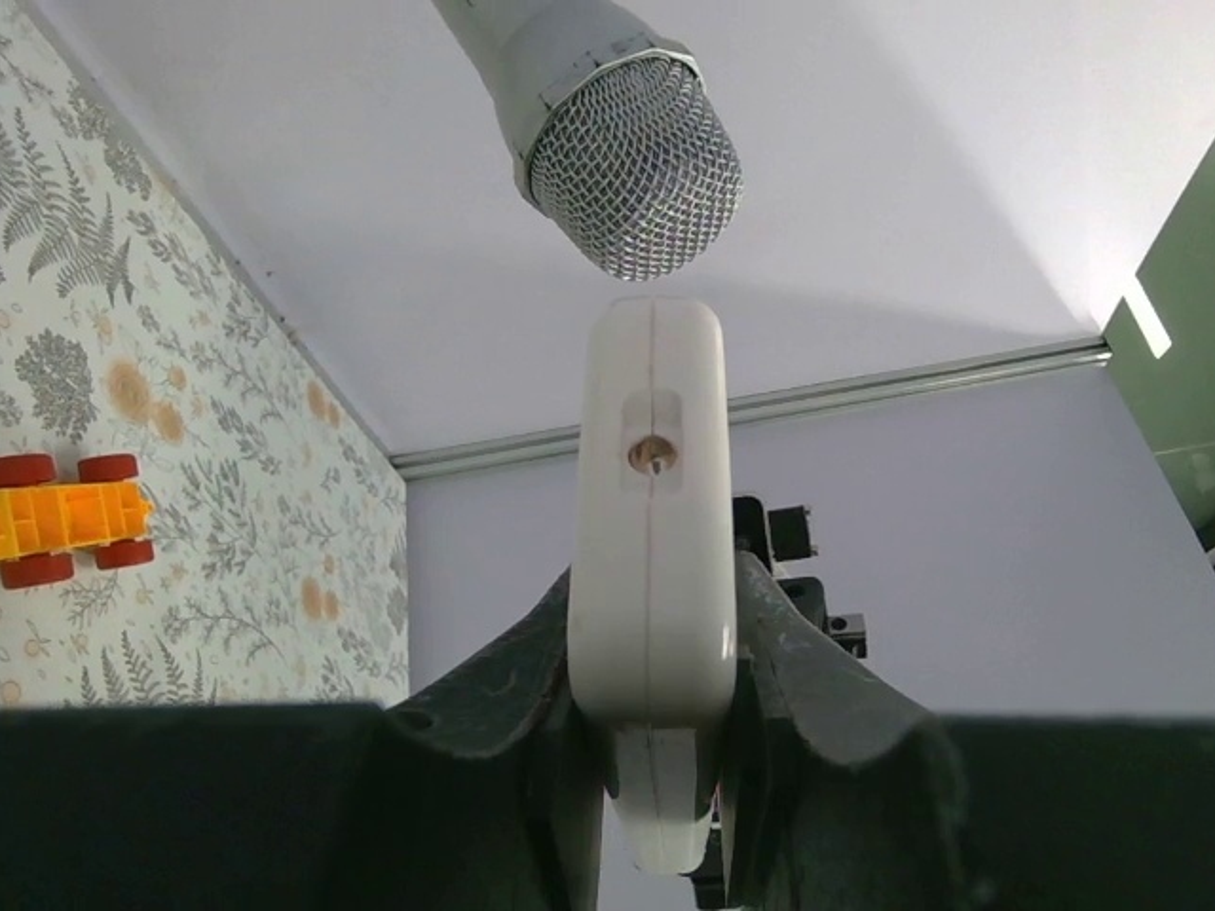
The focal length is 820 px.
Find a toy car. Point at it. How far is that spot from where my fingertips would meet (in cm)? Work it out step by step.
Where the fingertips would meet: at (673, 567), depth ≈ 14.9 cm
Toy car: at (29, 517), depth ≈ 37.9 cm
Forward = object depth - fingertip depth = 37.9 - 14.9 = 23.0 cm
Right of the fingertips ≈ -30.6 cm
Down from the fingertips ≈ 0.6 cm
Total distance = √(forward² + right² + down²) = √(23.0² + (-30.6)² + 0.6²) = 38.3 cm
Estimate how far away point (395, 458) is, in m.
1.04
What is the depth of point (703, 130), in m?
0.17
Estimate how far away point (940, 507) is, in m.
1.00
